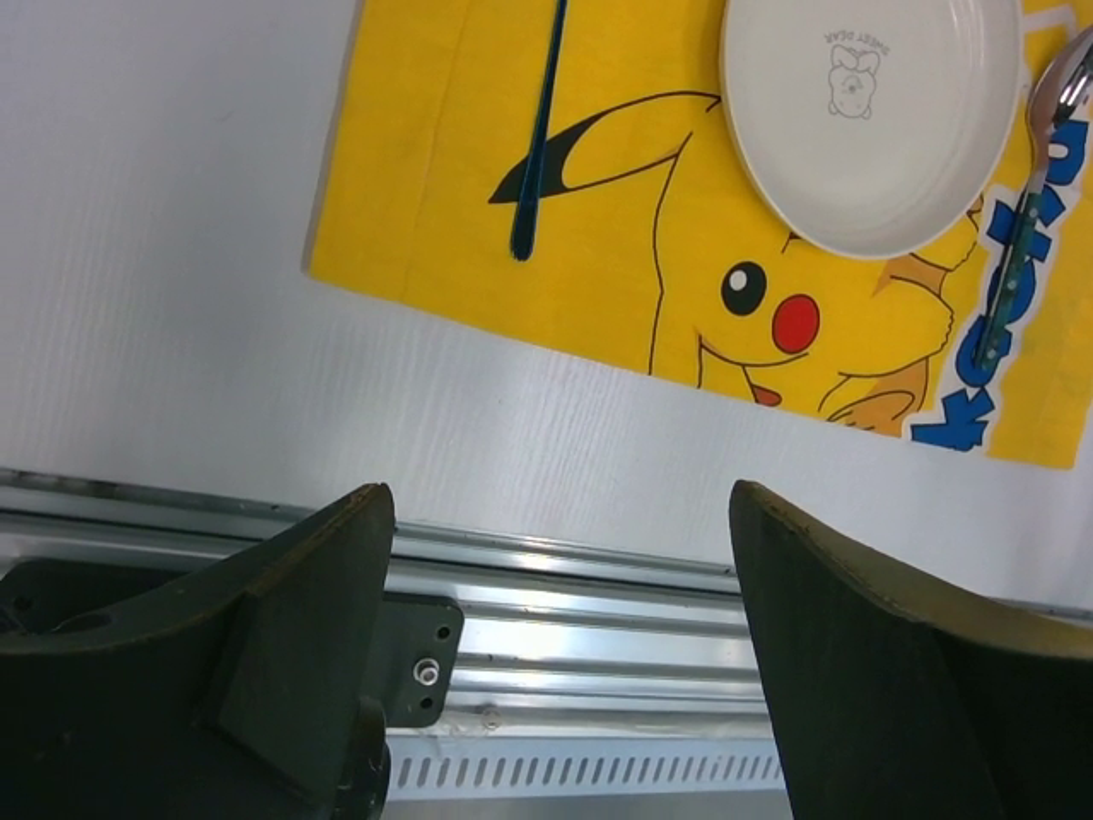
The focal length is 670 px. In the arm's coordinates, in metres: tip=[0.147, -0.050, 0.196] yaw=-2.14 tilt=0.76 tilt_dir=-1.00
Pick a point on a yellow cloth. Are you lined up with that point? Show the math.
Yellow cloth: at (651, 212)
Going straight down, the gripper lands at: (422, 383)
Gap right in the image ~ 0.120 m
Gap up in the image ~ 0.082 m
Image right, in the arm's axes = (cos(yaw), sin(yaw)) = (cos(-2.14), sin(-2.14)) = (-0.539, -0.842)
Image up, in the arm's axes = (-sin(yaw), cos(yaw)) = (0.842, -0.539)
Move = gap right * image right + gap up * image up = 0.120 * (-0.539, -0.842) + 0.082 * (0.842, -0.539) = (0.004, -0.145) m
Goal = tip + move = (0.147, -0.050) + (0.004, -0.145) = (0.151, -0.195) m
Distance to move = sqrt(0.004**2 + (-0.145)**2) = 0.145 m
Lined up (within 0.02 m)? 0.145 >= 0.02, so no
